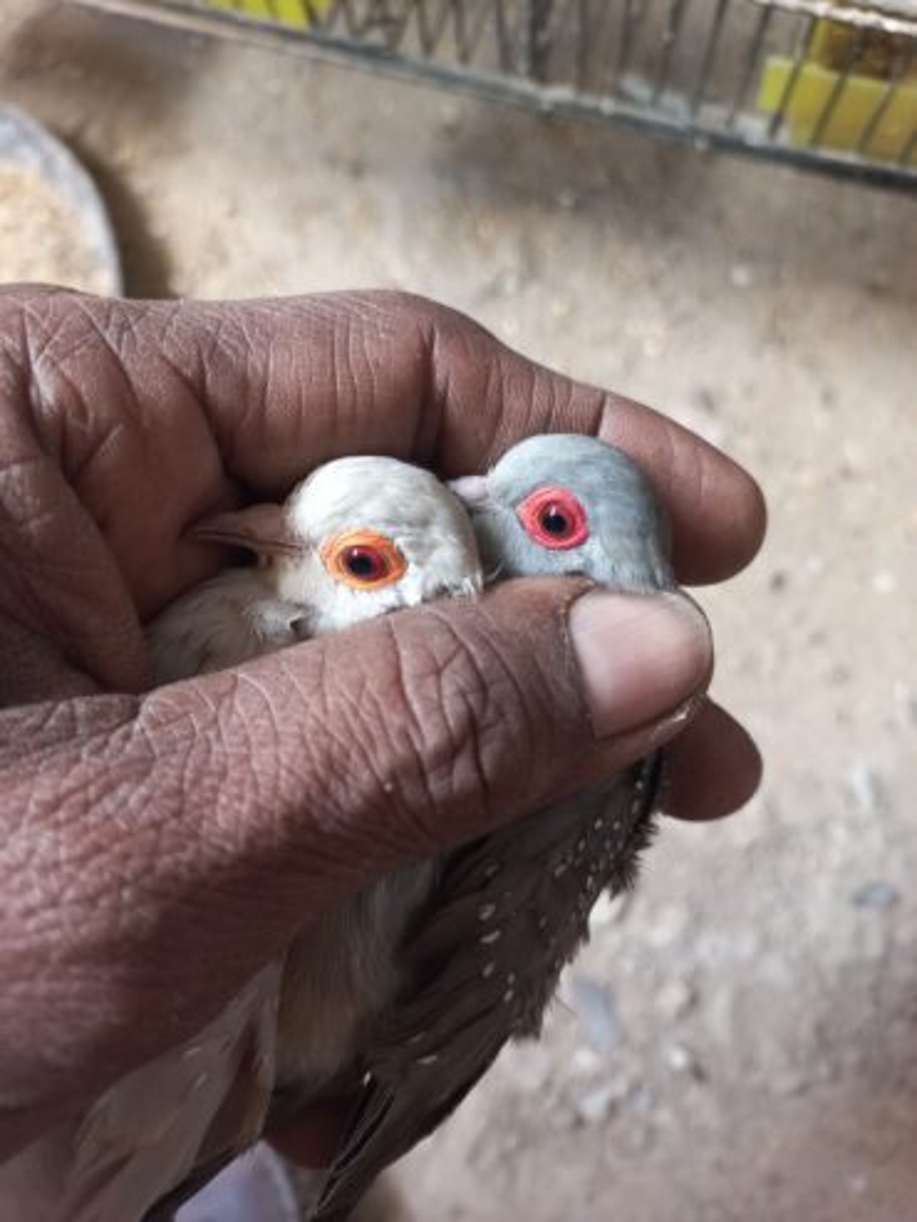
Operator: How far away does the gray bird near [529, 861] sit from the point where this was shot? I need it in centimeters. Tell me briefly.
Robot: Roughly 26.7 centimeters.
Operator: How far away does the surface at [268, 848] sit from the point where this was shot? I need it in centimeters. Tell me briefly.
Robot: Roughly 21.5 centimeters.
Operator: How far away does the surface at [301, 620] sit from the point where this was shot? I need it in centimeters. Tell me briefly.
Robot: Roughly 25.9 centimeters.
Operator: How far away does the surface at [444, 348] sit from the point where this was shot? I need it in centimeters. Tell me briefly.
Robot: Roughly 28.5 centimeters.
